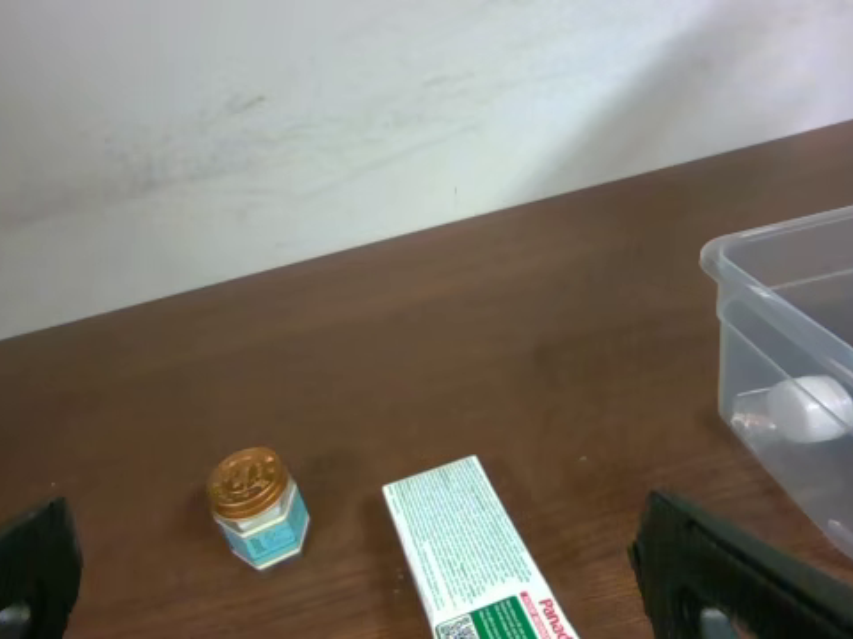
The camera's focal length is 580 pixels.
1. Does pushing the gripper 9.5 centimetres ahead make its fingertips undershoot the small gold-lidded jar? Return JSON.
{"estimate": true}
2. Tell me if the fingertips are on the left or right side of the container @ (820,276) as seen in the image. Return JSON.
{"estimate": "left"}
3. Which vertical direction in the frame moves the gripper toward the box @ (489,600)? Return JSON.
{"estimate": "down"}
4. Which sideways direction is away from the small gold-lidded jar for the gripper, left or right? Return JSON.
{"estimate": "right"}
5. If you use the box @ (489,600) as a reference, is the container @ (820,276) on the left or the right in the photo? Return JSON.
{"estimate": "right"}
